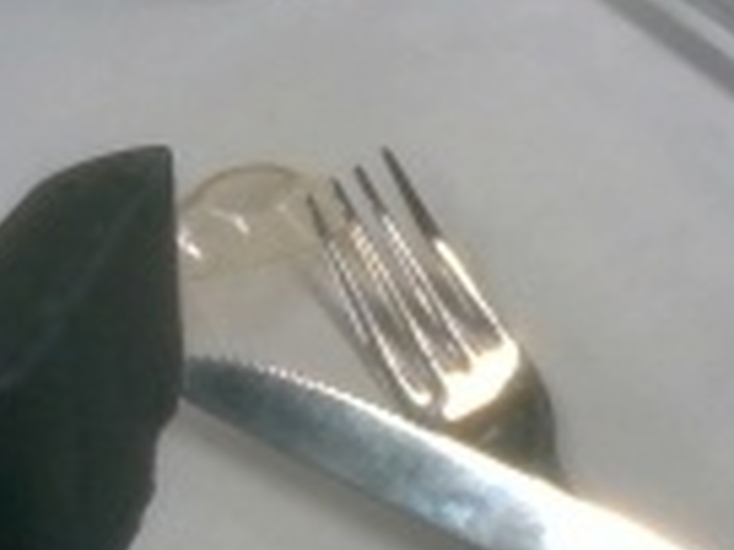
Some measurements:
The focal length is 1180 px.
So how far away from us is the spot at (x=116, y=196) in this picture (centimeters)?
roughly 8.9 cm
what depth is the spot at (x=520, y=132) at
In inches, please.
roughly 9.5 in
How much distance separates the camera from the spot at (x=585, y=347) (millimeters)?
roughly 210 mm
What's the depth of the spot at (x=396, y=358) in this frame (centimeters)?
roughly 21.5 cm
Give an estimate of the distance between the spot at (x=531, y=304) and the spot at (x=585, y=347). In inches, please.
roughly 0.5 in
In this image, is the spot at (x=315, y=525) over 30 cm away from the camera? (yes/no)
no
